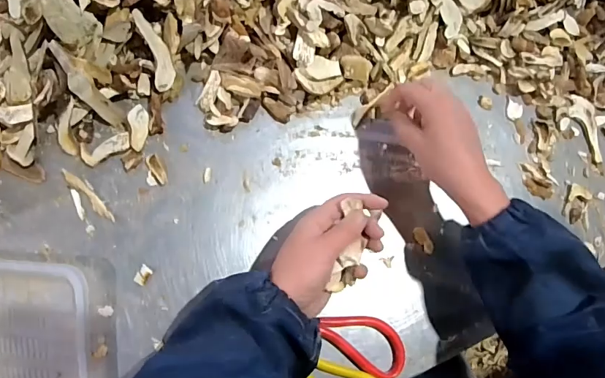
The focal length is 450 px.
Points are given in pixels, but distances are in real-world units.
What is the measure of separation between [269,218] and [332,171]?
0.269ft

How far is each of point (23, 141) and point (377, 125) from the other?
0.378 metres

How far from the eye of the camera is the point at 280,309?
345 mm

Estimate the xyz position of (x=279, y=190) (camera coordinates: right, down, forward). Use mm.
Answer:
(-23, 1, 448)

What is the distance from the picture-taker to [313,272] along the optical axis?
37.1 cm

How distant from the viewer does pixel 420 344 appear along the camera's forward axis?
17.56 inches

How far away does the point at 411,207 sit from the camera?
1.544ft

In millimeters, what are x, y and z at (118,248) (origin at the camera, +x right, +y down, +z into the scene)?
(-179, 56, 408)

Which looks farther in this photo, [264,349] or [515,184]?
[515,184]

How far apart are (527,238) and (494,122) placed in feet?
0.733

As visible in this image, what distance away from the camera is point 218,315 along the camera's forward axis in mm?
364

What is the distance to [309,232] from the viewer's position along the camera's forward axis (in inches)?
15.18

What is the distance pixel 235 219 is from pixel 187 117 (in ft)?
0.383

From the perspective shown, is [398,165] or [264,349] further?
[398,165]

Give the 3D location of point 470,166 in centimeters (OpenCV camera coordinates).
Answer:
(14.7, -2.1, 37.6)

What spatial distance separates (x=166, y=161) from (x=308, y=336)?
0.709 feet

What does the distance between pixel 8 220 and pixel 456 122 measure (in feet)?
1.476

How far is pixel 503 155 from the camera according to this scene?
0.510 metres

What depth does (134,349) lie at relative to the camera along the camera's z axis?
15.69 inches

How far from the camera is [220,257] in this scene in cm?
42.5
